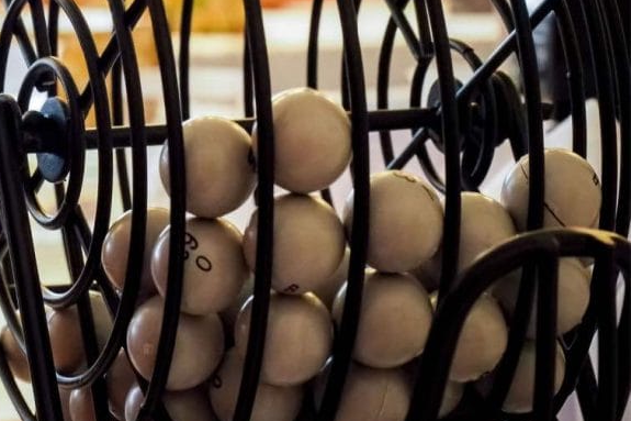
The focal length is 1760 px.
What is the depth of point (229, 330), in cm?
40.9
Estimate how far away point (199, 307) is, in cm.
39.6
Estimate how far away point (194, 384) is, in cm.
40.0
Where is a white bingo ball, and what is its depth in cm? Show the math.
Location: (308, 140)
Edge pixels: (304, 88), (313, 191)
Apparent size = √((313 - 304)² + (191 - 88)²) = 103 px
Actual size ≈ 2.3 cm
Distance from the camera = focal length × actual size / apparent size = 1760 × 2.3 / 103 = 39.3 cm
